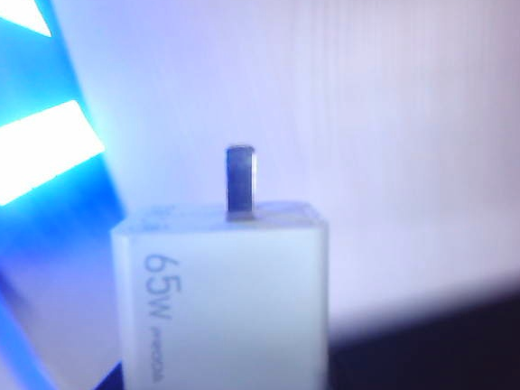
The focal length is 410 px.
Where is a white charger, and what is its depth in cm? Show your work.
Location: (223, 312)
Edges: (116, 282), (327, 282)
Span in the image = 327 − 116 = 211 px
True span ≈ 3.9 cm
Distance from the camera = focal length × true span / span in the image = 410 × 3.9 / 211 = 7.6 cm
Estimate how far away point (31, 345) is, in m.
0.25
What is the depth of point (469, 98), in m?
0.20
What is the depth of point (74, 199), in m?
0.22
